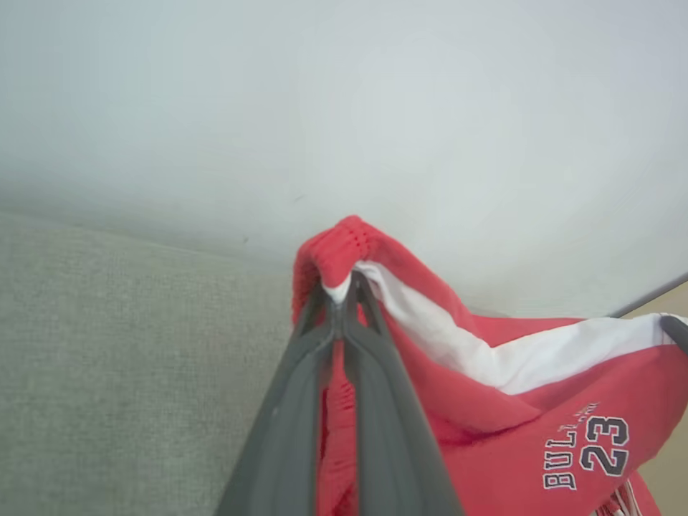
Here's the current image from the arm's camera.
closer: the surface at (168,260) or the surface at (595,274):
the surface at (168,260)
camera depth of the surface at (607,27):
0.38 meters
distance from camera to the surface at (427,254):
0.61 meters
range to the surface at (217,274):
0.30 meters
